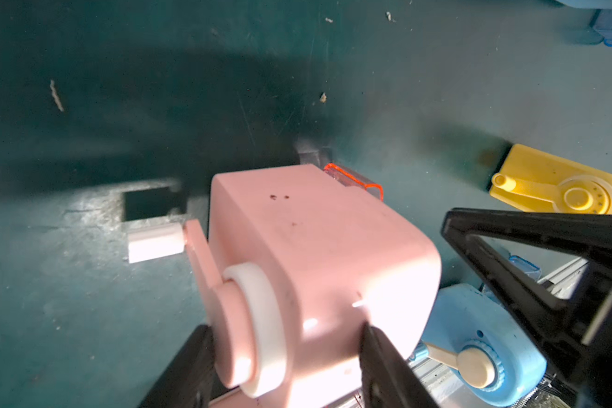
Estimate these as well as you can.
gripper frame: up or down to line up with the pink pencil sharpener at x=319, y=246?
Up

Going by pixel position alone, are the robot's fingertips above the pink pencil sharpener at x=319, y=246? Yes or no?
No

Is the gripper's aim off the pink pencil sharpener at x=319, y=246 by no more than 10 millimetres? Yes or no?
No

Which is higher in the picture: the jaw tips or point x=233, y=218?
Point x=233, y=218

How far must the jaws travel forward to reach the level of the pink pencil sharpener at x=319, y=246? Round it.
0.01 metres

